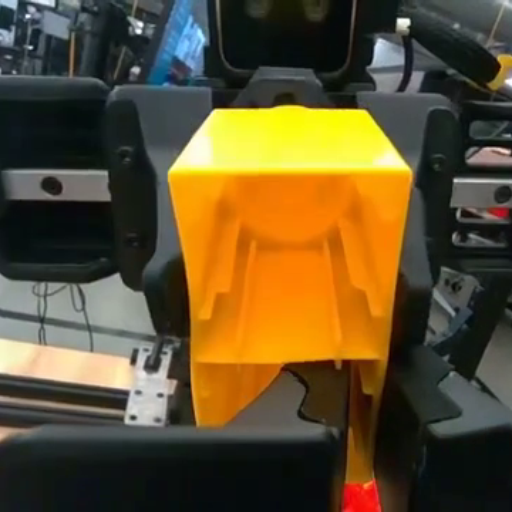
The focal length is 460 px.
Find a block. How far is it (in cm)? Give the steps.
Location: (286, 256)
Edge pixels: (186, 273), (393, 301)
Span in the image = √((393 − 186)² + (301 − 273)²) = 209 px
Actual span ≈ 3.3 cm
Distance = focal length × actual span ÷ span in the image = 460 × 3.3 ÷ 209 = 7.3 cm
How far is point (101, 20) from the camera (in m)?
0.936
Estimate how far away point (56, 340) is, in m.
2.121
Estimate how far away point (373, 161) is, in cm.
6.8
